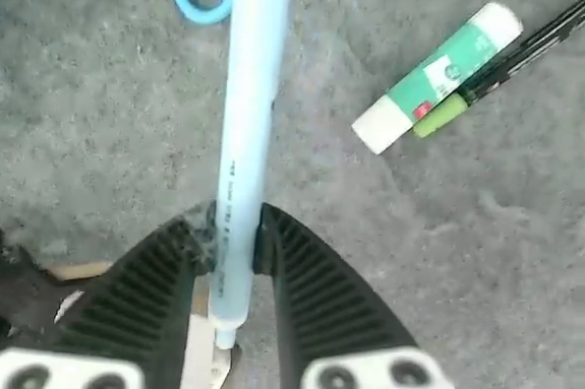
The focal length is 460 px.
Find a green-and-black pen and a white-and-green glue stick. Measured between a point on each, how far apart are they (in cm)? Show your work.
Green-and-black pen: at (557, 33), depth ≈ 21.4 cm
White-and-green glue stick: at (488, 33), depth ≈ 20.1 cm
Difference in the image plane ≈ 3.8 cm
Depth difference = 21.4 - 20.1 = 1.3 cm
Total distance = √(difference in the image plane² + depth difference²) = √(3.8² + 1.3²) = 4.0 cm
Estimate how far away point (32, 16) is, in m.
0.205
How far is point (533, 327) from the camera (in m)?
0.278
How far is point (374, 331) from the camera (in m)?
0.086
